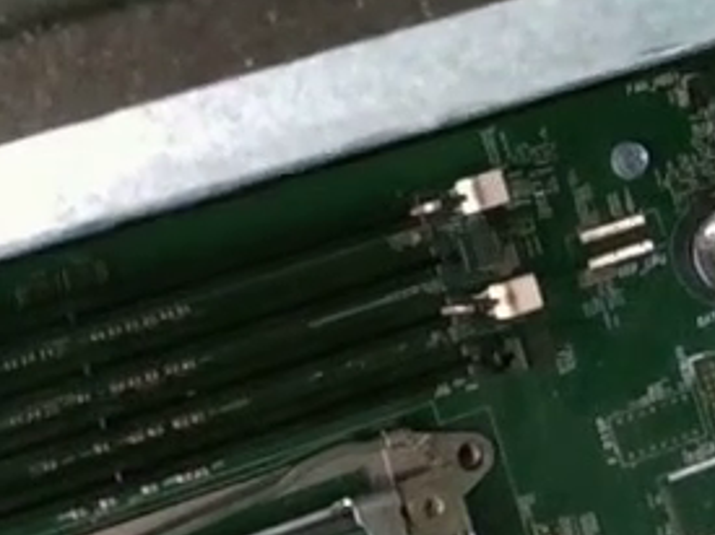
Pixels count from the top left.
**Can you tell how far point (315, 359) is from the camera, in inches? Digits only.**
7.8

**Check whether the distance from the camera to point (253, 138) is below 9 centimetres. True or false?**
true

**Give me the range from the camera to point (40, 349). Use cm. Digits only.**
18.8

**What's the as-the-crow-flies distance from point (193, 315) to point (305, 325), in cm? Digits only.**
2.2

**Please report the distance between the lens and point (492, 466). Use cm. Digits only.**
21.1

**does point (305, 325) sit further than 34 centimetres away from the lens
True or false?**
false

